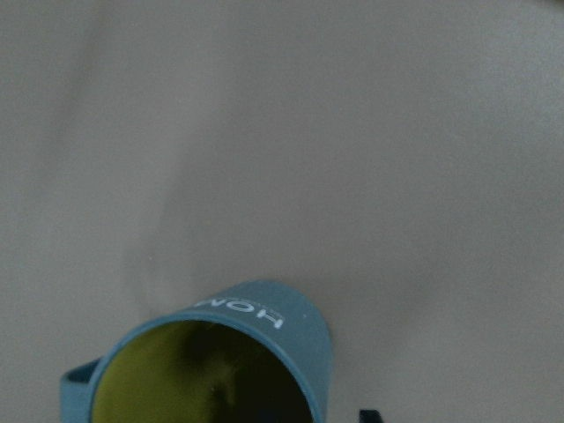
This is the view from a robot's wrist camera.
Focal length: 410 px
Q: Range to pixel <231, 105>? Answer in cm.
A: 23.4
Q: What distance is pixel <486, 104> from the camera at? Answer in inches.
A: 8.3
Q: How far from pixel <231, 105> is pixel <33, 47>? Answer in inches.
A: 5.5
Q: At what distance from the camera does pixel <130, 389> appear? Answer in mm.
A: 158
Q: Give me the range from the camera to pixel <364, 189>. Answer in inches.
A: 8.7
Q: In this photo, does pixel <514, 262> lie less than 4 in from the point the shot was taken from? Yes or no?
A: No
